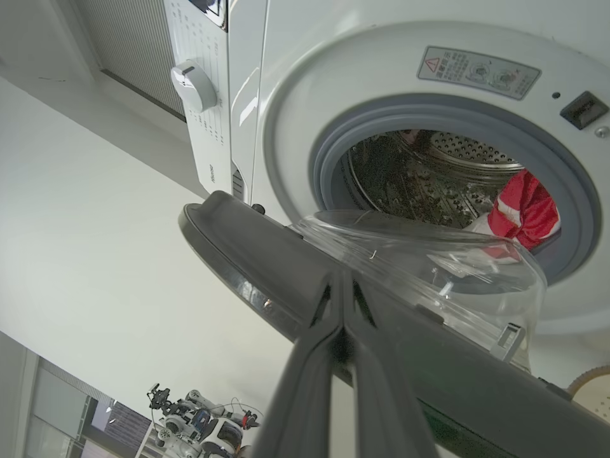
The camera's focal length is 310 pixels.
depth from camera for the spot at (602, 318)
Answer in inches. 12.5 inches
depth from camera for the spot at (586, 135)
Answer in inches. 8.0 inches
depth from camera for the spot at (580, 153)
Answer in inches. 8.4 inches
depth from camera for the spot at (391, 109)
Answer in inches. 10.7 inches
depth from camera for the spot at (388, 77)
Answer in inches. 10.0 inches
depth from camera for the spot at (333, 83)
Answer in inches. 11.1 inches
Distance of the spot at (537, 102) from the lens (inches)? 8.1 inches
